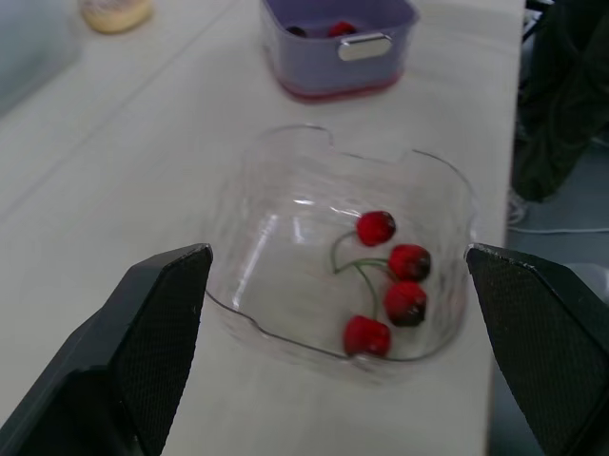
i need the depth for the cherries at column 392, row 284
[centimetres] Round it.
about 27 centimetres
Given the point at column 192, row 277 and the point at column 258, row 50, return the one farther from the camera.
the point at column 258, row 50
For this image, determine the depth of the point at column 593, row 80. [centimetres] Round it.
about 77 centimetres
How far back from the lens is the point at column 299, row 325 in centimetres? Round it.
about 25 centimetres
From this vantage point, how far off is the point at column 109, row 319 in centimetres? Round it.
about 6 centimetres
